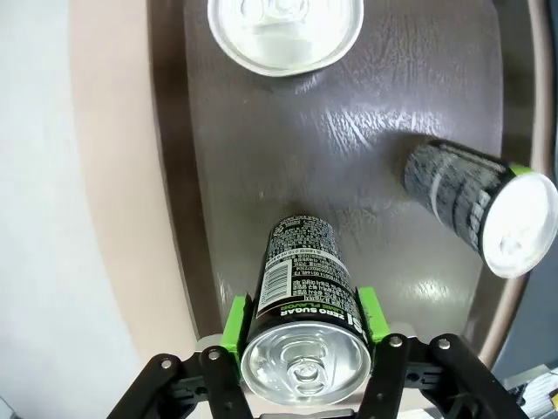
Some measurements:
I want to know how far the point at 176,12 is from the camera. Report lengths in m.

0.182 metres from the camera.

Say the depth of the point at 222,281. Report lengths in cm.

That's 26.5 centimetres.

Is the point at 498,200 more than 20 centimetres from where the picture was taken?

No.

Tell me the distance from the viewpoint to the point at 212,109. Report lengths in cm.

Roughly 21.4 centimetres.

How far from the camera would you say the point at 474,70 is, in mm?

194 millimetres.

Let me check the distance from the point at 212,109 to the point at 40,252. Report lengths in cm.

Around 24.6 centimetres.

